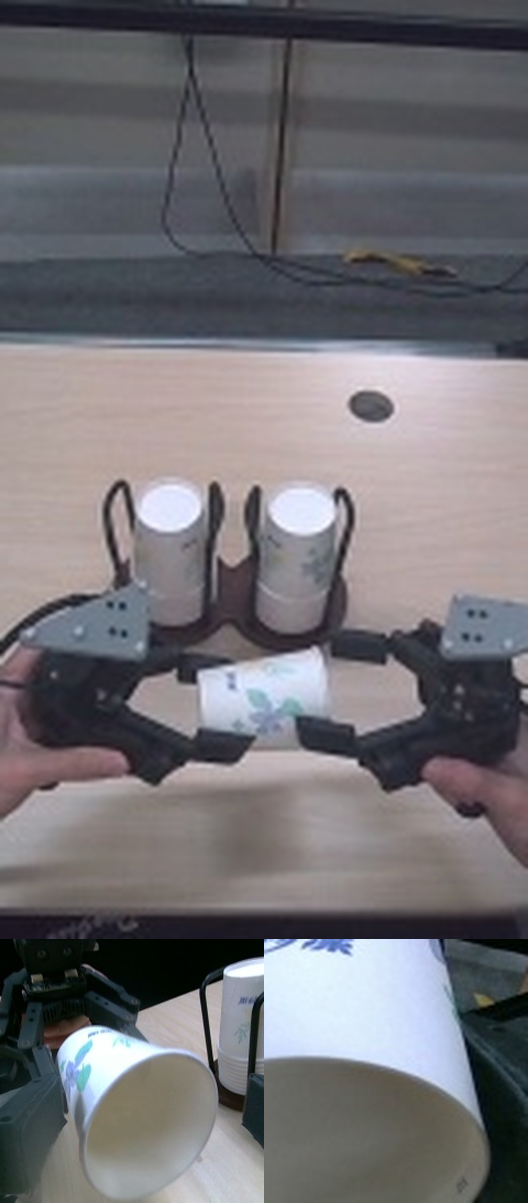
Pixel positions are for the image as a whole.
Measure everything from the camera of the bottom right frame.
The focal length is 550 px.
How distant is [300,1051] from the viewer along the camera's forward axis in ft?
0.208

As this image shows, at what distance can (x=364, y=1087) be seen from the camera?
0.228ft

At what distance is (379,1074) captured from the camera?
68 millimetres

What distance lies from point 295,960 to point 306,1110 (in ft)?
0.064

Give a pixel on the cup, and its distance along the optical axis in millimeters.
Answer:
(298, 991), 68 millimeters

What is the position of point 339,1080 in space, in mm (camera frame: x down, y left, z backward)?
(1, 7, -68)

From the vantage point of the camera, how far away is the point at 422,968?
0.082 meters

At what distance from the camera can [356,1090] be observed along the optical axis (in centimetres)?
7.0

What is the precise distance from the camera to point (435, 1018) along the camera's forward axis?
0.259 ft

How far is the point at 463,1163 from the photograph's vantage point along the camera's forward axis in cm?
8.3

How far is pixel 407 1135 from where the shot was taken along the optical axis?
7.9 cm

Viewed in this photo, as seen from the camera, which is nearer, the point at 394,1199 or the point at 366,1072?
the point at 366,1072

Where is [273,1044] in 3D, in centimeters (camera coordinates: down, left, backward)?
(-0.3, 1.4, -6.4)

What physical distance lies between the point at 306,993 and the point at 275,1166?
0.088 feet
